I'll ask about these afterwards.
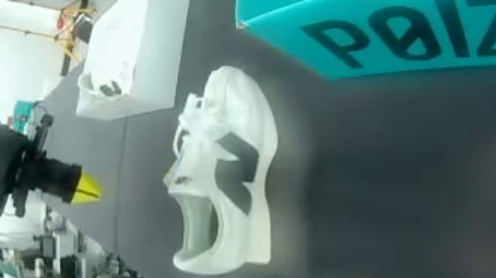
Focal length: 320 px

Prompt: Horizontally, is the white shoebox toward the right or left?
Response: Left.

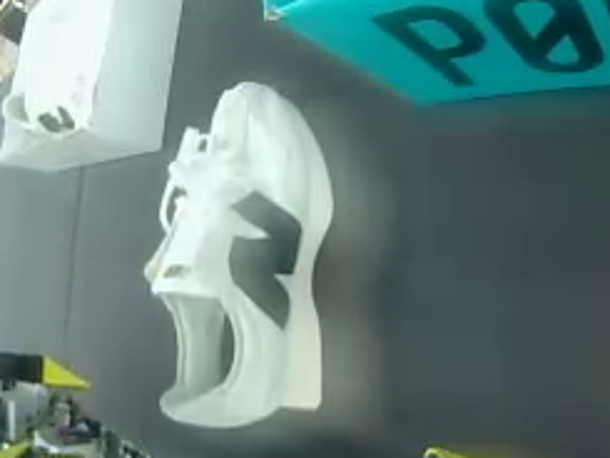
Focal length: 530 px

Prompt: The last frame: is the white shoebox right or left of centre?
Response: Left.

